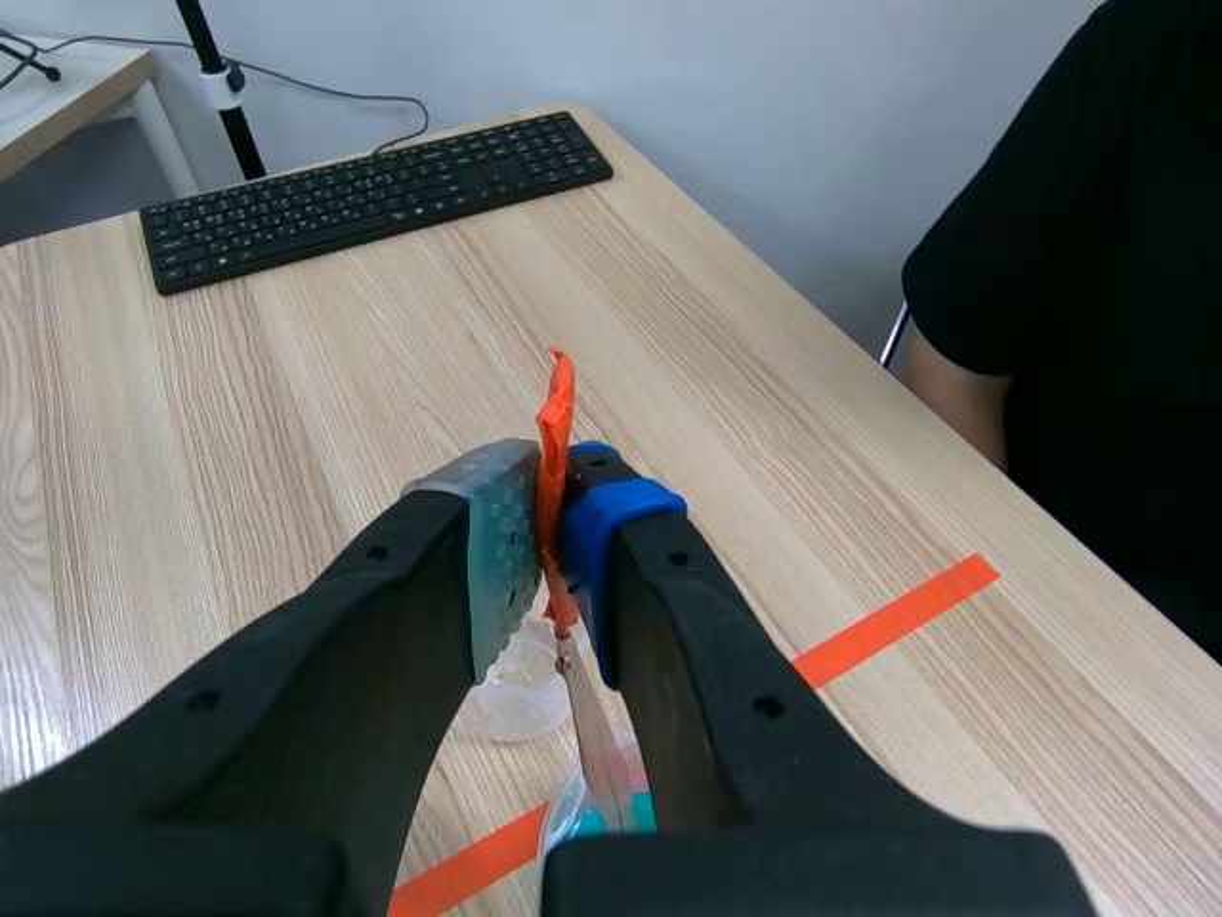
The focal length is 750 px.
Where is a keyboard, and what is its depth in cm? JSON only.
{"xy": [373, 186], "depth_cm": 70.0}
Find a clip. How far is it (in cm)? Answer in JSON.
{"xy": [556, 459], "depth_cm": 12.1}
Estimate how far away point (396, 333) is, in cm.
59.6
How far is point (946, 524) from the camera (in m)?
0.487
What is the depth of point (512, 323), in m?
0.605
